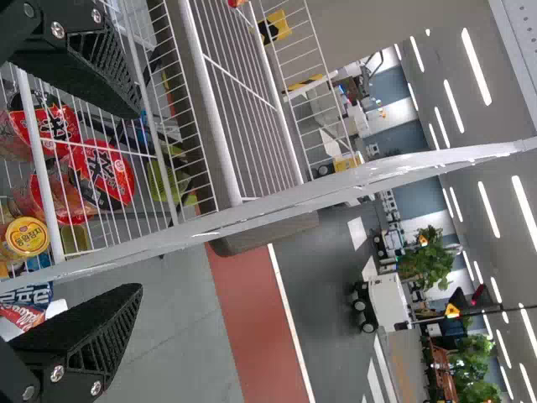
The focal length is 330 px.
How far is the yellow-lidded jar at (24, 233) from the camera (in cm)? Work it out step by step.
Physical size ≈ 7.8 cm
Edges: (24, 217), (24, 259)
Size in pixels = 259 − 217 = 42 px
Depth = focal length × physical size / size in pixels = 330 × 7.8 / 42 = 61.3 cm
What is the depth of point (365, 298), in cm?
465.7
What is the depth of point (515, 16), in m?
0.46
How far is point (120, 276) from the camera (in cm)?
132.2
